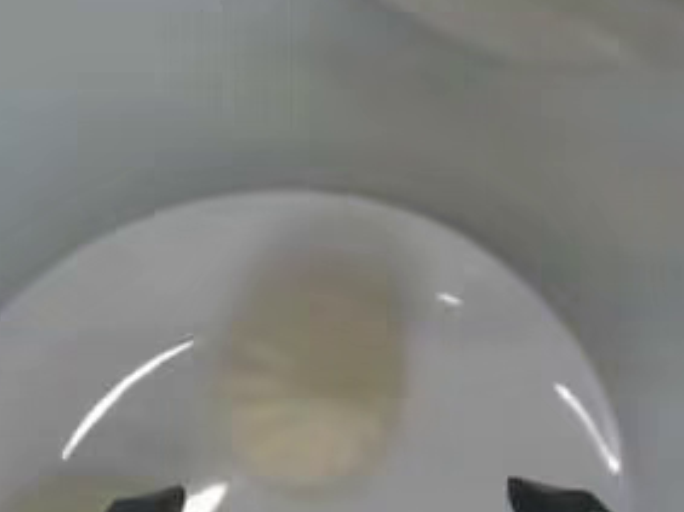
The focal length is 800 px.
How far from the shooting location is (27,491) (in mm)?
293

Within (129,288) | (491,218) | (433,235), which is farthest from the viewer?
(491,218)

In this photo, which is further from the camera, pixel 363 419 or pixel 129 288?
pixel 363 419

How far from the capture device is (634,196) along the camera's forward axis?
15.13 inches

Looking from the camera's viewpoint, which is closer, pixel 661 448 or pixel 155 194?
pixel 155 194

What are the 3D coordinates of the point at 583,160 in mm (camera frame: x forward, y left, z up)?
(377, -111, 43)

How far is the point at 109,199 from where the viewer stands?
0.32 meters

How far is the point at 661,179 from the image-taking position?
388 millimetres

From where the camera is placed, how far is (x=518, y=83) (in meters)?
0.37

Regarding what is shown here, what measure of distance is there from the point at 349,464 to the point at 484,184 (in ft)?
0.45

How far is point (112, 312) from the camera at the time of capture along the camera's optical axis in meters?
0.30

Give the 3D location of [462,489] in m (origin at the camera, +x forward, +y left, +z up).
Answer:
(0.345, -0.053, -0.103)

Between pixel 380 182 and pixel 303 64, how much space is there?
59 mm

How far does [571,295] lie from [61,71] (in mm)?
242

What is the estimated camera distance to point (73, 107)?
31.3 cm

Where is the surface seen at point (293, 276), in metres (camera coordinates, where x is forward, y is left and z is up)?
(0.319, 0.020, -0.009)

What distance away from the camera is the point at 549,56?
0.37 m

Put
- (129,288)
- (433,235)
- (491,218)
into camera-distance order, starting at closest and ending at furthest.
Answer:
(129,288), (433,235), (491,218)

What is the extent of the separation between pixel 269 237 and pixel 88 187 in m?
0.07

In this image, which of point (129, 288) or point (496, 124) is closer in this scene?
point (129, 288)

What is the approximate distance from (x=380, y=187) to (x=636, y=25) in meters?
0.15

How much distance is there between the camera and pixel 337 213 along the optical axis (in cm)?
31.5

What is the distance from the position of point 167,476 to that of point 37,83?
0.16 metres
